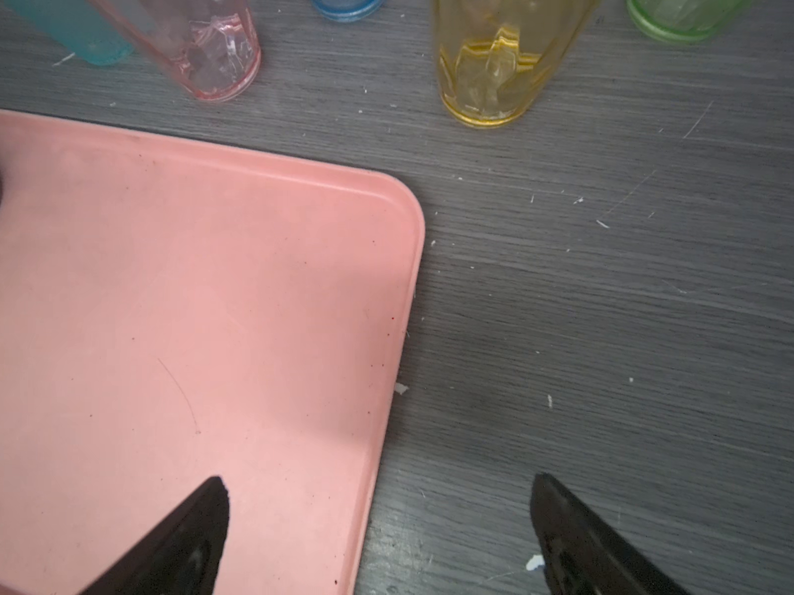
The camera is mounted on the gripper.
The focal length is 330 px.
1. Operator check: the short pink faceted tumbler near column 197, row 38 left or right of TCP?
left
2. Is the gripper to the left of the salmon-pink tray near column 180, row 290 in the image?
nope
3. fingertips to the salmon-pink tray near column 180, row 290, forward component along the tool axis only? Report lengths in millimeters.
127 mm
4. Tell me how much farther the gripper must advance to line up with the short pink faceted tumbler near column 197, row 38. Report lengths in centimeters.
16.9 cm
